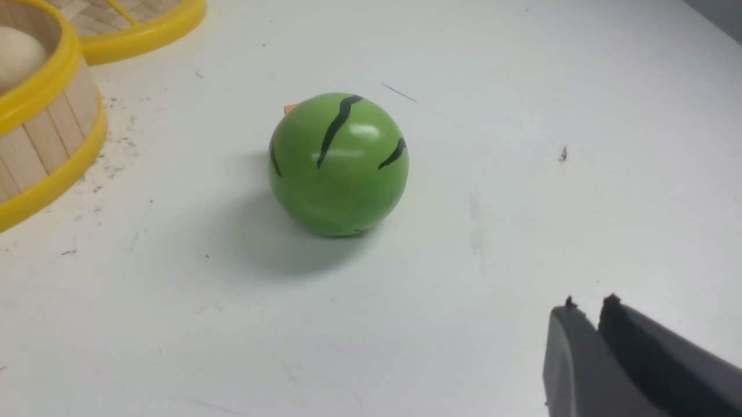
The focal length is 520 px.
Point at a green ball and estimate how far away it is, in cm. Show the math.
Pixel: (338, 154)
Edges: (339, 93), (339, 235)
Size in pixels = 235 - 93 = 142 px
True size ≈ 7.4 cm
Distance from the camera = focal length · true size / size in pixels = 520 · 7.4 / 142 = 27.1 cm
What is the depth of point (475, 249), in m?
0.295
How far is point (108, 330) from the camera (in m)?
0.252
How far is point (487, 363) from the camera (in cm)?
24.3
